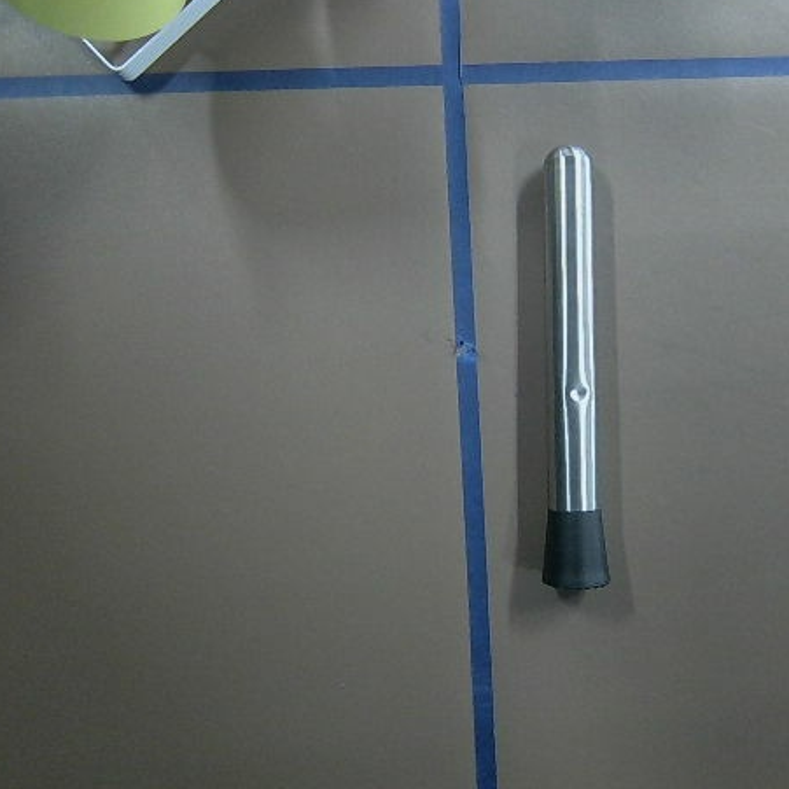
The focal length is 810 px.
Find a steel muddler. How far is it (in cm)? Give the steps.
Position in the image: (572, 371)
Endpoints: (576, 147), (576, 590)
Size in the image = 590 - 147 = 443 px
Real size ~ 20.6 cm
Depth = focal length * real size / size in the image = 810 * 20.6 / 443 = 37.7 cm
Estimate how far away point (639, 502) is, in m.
0.40
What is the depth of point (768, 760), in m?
0.40
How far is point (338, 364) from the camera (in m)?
0.39
